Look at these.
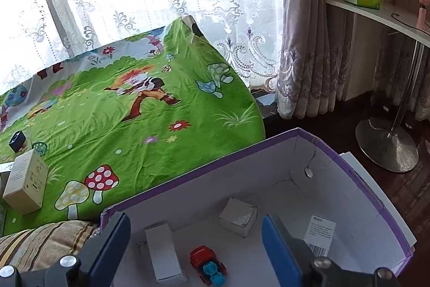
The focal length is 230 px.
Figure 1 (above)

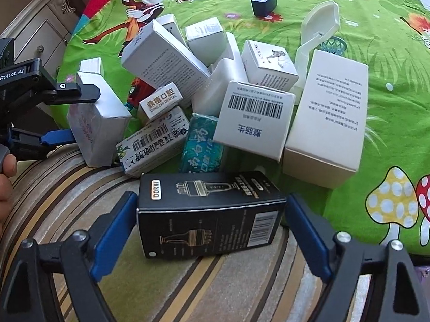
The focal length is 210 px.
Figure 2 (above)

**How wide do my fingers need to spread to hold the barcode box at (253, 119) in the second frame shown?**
4.1 centimetres

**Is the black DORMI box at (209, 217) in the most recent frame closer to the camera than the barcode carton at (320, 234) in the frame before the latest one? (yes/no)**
Yes

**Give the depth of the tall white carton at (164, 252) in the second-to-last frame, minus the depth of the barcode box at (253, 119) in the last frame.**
18.2 centimetres

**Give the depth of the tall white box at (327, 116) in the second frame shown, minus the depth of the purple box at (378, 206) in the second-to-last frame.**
-8.6 centimetres

